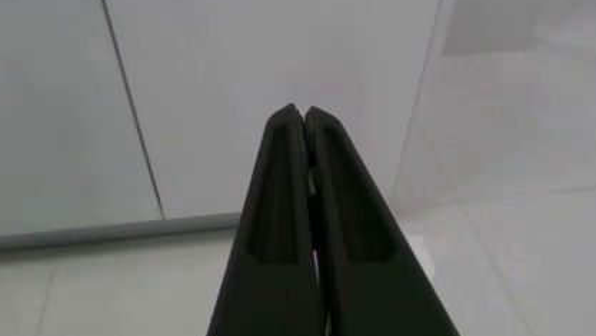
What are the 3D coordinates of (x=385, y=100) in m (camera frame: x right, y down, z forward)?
(0.114, -0.088, 0.619)

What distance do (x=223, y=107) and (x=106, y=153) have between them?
0.569 feet

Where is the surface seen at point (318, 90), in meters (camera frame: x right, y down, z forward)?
(0.025, -0.097, 0.590)

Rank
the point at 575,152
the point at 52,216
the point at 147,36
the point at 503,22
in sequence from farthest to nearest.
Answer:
the point at 503,22
the point at 575,152
the point at 52,216
the point at 147,36

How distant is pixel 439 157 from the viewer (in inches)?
37.13

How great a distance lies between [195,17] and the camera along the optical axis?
1.625 feet

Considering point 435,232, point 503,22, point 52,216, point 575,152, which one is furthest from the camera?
point 503,22

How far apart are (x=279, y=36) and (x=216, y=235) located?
0.406m

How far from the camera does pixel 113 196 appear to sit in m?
0.674

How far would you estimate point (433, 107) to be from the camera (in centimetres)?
104.3

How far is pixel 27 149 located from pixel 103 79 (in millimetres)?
162

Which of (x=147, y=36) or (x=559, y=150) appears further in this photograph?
(x=559, y=150)

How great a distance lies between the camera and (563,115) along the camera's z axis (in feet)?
3.392

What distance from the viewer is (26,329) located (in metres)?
0.703

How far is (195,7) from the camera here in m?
0.487

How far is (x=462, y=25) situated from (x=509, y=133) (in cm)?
37.0

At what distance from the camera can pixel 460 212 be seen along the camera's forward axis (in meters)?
0.857

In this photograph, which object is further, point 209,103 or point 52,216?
point 52,216

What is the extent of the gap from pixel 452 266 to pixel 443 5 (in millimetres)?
437

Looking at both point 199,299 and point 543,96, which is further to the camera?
point 543,96

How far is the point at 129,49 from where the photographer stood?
1.675 feet

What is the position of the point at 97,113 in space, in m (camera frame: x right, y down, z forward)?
(-0.248, -0.067, 0.567)

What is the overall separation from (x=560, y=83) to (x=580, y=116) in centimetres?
11.2
